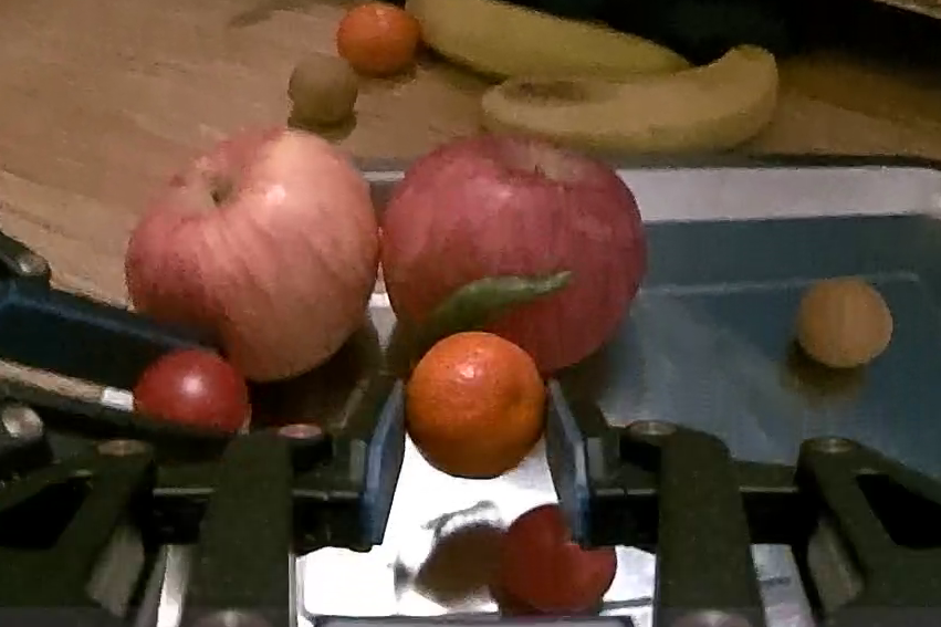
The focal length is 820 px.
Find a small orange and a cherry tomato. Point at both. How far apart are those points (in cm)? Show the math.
Small orange: pixel (473, 396), depth ≈ 13.4 cm
Cherry tomato: pixel (190, 386), depth ≈ 15.2 cm
Difference across the image ≈ 5.6 cm
Depth difference = 15.2 - 13.4 = 1.8 cm
Distance = √(difference across the image² + depth difference²) = √(5.6² + 1.8²) = 5.9 cm
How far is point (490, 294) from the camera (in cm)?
17.8
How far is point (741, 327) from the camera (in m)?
0.233
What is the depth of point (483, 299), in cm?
17.9
